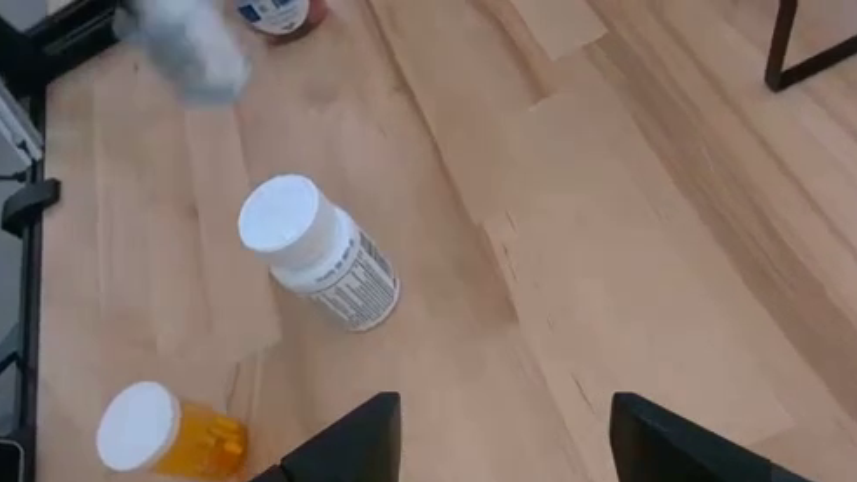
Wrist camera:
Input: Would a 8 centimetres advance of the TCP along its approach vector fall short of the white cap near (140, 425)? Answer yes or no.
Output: Yes.
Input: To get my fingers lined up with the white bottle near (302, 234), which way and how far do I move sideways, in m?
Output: Left: 0.082 metres.
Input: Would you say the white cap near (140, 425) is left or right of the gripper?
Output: Left.
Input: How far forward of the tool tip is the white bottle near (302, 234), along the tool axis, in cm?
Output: ~16.0 centimetres.
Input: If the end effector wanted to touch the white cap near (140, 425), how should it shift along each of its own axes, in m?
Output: Left: 0.168 metres, down: 0.093 metres, forward: 0.146 metres.
